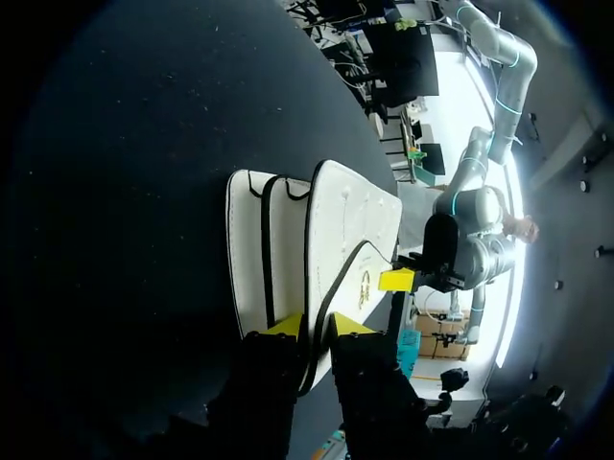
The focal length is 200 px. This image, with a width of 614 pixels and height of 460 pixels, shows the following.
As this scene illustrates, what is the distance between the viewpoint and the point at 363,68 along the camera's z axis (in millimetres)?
927

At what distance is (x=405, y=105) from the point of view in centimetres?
272.0

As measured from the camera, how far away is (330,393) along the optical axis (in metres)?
0.254

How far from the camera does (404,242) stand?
1.169 meters

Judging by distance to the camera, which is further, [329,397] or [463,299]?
[463,299]

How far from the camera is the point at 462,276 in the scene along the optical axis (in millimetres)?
222

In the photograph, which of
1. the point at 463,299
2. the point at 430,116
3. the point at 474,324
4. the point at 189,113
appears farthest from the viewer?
the point at 430,116

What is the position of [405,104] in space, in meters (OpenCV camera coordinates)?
(1.562, -2.330, 2.740)

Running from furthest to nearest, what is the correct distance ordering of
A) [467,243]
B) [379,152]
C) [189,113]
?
[379,152] > [467,243] > [189,113]

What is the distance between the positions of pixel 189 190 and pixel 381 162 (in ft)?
1.474

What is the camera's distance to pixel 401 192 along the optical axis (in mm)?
1098

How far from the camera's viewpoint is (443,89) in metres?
2.514

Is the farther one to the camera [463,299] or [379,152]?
[463,299]

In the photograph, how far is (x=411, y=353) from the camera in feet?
3.589

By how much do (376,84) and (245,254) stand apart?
3.648 m

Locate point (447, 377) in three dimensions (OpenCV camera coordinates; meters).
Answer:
(1.821, 1.935, 1.859)

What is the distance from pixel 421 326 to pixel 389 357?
3.240m

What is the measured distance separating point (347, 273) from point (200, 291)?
0.300ft

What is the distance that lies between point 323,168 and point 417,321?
3226mm

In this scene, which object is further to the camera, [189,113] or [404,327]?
[404,327]

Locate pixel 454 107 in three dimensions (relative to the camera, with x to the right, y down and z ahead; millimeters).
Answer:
(2499, -2355, 2456)

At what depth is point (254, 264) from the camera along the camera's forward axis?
117 mm

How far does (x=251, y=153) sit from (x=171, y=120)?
5.9cm
